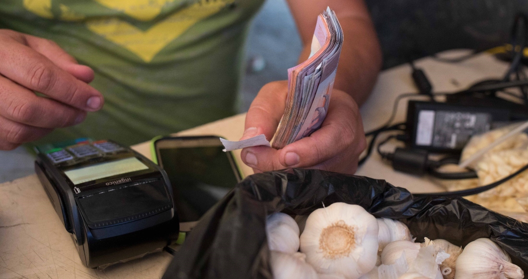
**Which is closer: the point at column 205, row 199, the card payment terminal at column 107, row 199?**
card payment terminal at column 107, row 199

**Is it more than 400 mm from the camera to the point at column 315, row 145?**
Yes.

**How far is the point at column 372, row 228 from where the picture was taken in millimetres? No need to be exact. Number only.**
397

**What distance separates the point at column 524, row 155 from the camera in millimetres? No need to be exact. Number only.**
606

**Straight-line distance, the point at column 524, row 155 to the card payment terminal at column 107, row 199 in millimetres? No need to be exact. Number only.**
455

**Estimate the real-world distance between the point at column 372, row 228 and the point at column 315, row 145. Answer in millimetres. No need to be exact. Number only.**
110

